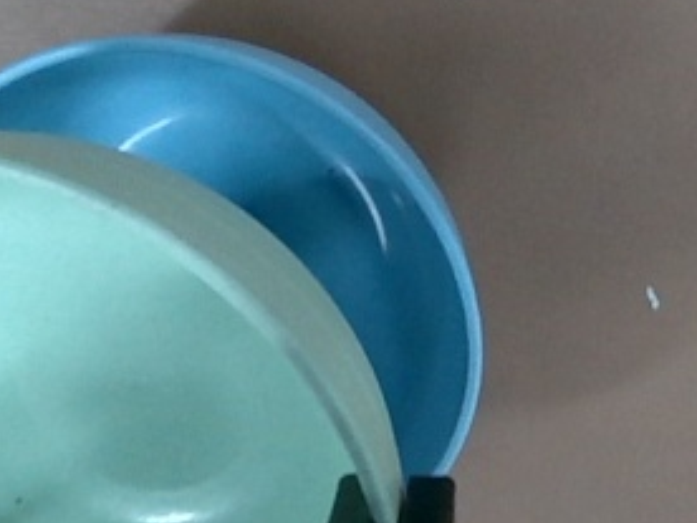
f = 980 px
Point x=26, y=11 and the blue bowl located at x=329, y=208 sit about 9.1 centimetres from each other.
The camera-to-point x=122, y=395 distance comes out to 20.0 centimetres.
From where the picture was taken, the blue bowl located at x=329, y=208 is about 23.6 centimetres away.
